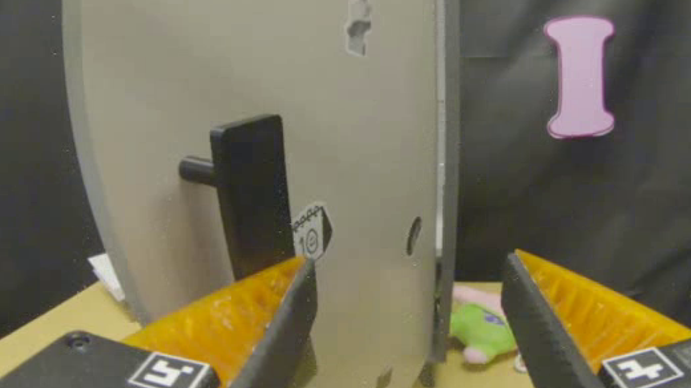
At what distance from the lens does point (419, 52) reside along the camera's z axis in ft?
1.161

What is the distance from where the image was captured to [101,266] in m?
0.848

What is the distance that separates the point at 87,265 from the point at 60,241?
135mm

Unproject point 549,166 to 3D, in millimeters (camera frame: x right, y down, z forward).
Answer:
(482, -56, 941)

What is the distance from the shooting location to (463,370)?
70.1 centimetres

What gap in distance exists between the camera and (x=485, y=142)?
0.957 metres

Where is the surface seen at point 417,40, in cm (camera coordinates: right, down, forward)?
(6.2, -15.2, 34.6)

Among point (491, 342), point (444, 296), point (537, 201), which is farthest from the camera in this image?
point (537, 201)

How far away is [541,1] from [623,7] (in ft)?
0.689

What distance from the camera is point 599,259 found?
1017mm

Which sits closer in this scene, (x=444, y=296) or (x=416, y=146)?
(x=416, y=146)

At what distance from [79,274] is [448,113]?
131.6cm

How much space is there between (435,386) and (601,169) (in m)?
0.691

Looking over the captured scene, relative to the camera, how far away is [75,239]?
1160 mm

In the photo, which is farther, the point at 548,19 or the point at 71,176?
the point at 71,176

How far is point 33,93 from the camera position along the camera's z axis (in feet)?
3.154

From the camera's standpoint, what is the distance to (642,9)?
0.726 meters

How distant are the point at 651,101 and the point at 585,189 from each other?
29.9 cm

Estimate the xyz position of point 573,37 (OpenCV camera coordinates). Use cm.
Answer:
(50.8, -37.6, 79.2)

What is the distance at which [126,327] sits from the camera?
0.819m

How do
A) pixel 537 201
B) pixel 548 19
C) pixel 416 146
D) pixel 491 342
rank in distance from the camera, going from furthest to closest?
1. pixel 537 201
2. pixel 548 19
3. pixel 491 342
4. pixel 416 146

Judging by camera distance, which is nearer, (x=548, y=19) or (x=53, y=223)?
(x=548, y=19)

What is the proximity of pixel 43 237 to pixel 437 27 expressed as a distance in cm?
128.7
